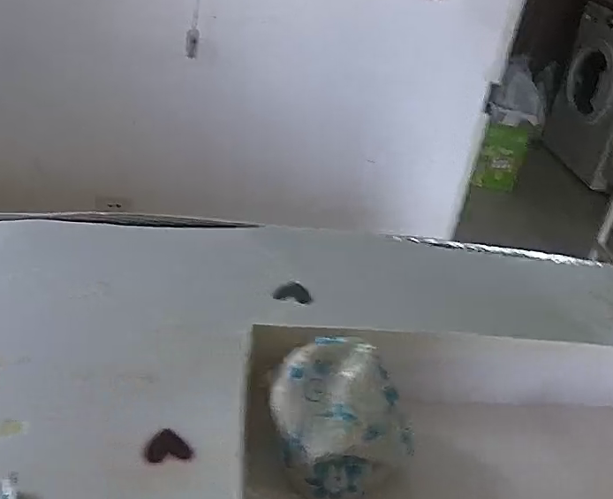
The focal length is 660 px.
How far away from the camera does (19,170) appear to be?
4.472 feet

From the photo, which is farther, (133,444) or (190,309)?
(190,309)

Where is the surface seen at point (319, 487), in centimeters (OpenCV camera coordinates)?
(0.5, 11.7, 31.2)

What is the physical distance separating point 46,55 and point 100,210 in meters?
0.37

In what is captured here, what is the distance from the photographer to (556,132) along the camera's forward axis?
3.19m

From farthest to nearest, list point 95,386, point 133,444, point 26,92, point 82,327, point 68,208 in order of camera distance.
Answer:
1. point 68,208
2. point 26,92
3. point 82,327
4. point 95,386
5. point 133,444

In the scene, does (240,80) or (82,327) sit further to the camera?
(240,80)

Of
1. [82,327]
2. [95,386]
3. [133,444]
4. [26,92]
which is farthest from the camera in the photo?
[26,92]

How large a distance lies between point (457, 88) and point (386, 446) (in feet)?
3.74

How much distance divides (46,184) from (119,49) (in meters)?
0.34

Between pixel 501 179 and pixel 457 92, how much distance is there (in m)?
1.41

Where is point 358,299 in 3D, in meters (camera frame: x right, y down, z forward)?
(0.039, 0.038, 0.498)

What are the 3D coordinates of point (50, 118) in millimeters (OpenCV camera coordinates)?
(-544, -297, 1315)

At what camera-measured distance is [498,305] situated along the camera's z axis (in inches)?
20.36

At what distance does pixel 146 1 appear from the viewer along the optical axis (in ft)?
3.98

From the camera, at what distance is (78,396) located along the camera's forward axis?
37.9 cm

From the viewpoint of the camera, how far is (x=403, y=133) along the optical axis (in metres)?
1.38

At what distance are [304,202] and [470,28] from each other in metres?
0.51

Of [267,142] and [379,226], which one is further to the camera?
[379,226]

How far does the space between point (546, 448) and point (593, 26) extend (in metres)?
3.07

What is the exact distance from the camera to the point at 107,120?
1328mm

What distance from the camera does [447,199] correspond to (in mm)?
1478

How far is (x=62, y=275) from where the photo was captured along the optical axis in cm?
48.4
